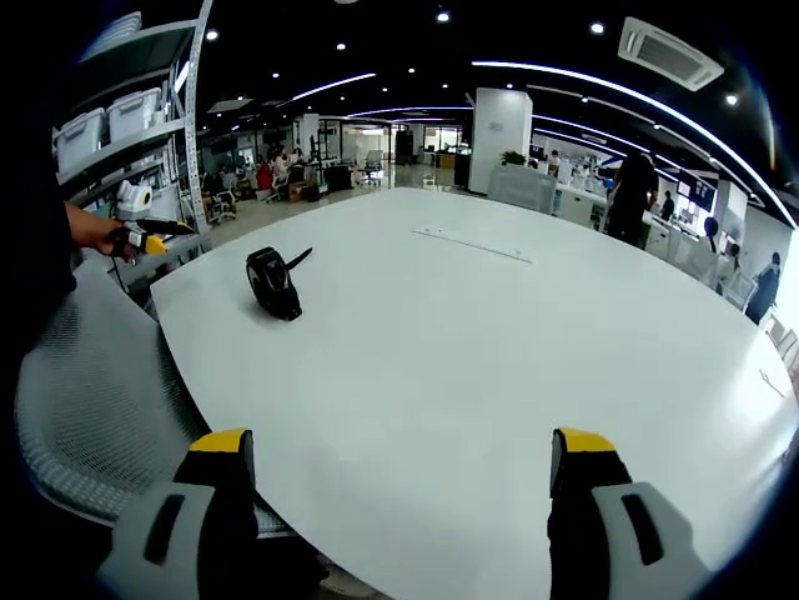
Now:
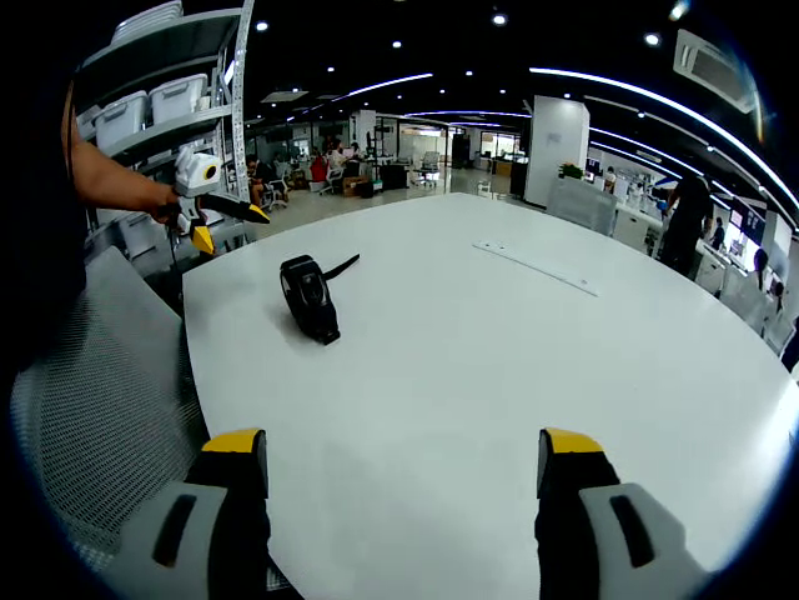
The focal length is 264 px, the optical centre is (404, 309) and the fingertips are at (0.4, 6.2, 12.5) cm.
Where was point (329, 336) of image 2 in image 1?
[294, 313]
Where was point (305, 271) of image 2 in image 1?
[269, 259]
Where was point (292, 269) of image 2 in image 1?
[258, 258]
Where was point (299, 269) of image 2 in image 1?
[263, 258]
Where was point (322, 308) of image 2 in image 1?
[286, 290]
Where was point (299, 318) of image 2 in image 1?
[265, 302]
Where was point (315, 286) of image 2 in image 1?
[279, 271]
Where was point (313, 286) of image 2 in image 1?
[278, 271]
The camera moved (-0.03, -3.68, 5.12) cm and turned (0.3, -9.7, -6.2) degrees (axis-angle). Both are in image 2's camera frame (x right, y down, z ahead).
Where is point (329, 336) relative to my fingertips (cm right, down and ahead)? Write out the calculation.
Same point in image 1: (294, 313)
Lens distortion: small
Without the rotation = (294, 313) rotated by (-0.3, 9.7, 6.2) degrees = (343, 305)
Disparity in y = 305 − 336 = -31 px
Pixels from centre = 305 − 309 = -4 px
Depth = (focal length × move down − pixels from centre × move ahead) ÷ disparity = (264 × (-3.68) − (-4) × 5.12) ÷ (-31) = (-971.52 − (-20.48)) ÷ (-31) = -951.04 ÷ (-31) = 30.7 cm
Right of the camera ≈ -8.9 cm
Down from the camera ≈ 3.2 cm
From the fingertips = (right, down, depth) − fingertips = (-8.9, 3.2, 30.7) − (0.4, 6.2, 12.5) = (-9.3, -3.0, 18.2) cm
Between the fingers? no
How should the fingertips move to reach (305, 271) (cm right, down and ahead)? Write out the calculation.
Same point in image 1: (269, 259)
Lens distortion: too large to triangulate
Depth by eye ≈ 29.3 cm
Right of the camera ≈ -11.6 cm
Down from the camera ≈ -4.4 cm
From the fingertips = (right, down, depth) − fingertips = (-11.6, -4.4, 29.3) − (0.4, 6.2, 12.5) = (-12.0, -10.6, 16.8) cm
Between the fingers? no
